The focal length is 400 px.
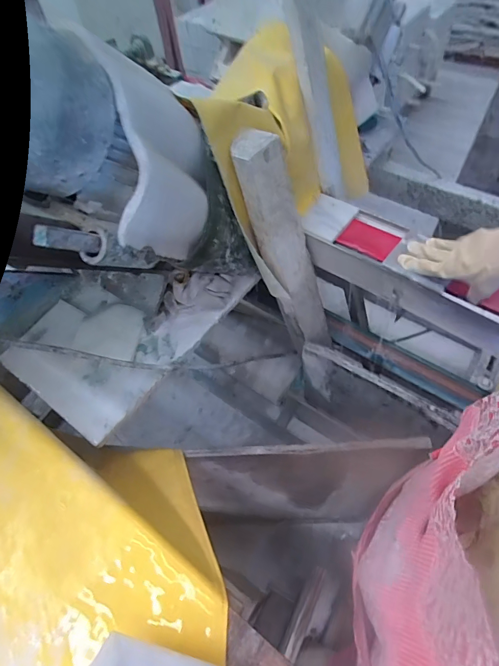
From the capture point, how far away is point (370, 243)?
27.01 inches

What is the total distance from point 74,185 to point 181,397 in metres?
1.090

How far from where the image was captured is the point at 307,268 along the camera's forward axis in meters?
0.698

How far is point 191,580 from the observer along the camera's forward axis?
39.8 centimetres

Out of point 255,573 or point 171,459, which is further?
point 255,573

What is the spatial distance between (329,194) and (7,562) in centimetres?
72.5

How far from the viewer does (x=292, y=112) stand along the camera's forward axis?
23.95 inches

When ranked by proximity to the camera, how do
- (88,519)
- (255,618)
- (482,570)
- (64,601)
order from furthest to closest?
(255,618) → (88,519) → (64,601) → (482,570)

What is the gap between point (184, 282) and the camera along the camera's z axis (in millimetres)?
634

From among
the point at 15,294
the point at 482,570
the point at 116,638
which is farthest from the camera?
the point at 15,294

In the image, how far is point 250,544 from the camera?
1.094 m

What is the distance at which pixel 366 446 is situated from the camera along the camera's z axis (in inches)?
24.89

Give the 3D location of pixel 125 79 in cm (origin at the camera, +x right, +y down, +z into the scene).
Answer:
(-13.2, -26.8, 42.0)

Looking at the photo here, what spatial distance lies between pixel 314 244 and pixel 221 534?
841 millimetres

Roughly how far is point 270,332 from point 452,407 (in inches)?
31.32

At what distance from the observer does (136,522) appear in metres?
0.426

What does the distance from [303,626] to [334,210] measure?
739mm

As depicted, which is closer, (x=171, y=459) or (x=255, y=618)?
(x=171, y=459)

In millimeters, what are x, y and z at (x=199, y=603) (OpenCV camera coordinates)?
(-49, 263, 384)

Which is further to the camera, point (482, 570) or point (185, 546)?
point (185, 546)

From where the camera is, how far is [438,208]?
4.118ft

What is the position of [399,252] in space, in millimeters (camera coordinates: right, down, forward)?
(247, -133, 652)

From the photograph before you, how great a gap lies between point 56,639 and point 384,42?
38.05 inches
